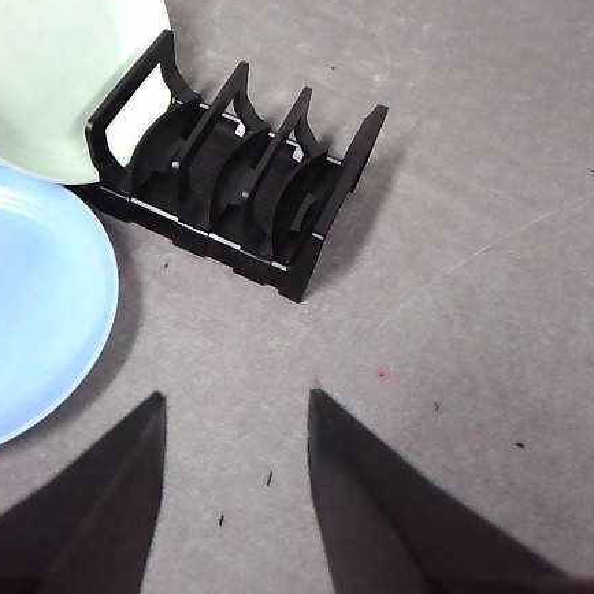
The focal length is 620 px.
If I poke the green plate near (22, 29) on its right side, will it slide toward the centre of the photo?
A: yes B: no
B
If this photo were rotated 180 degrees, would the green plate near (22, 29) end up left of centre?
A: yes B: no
B
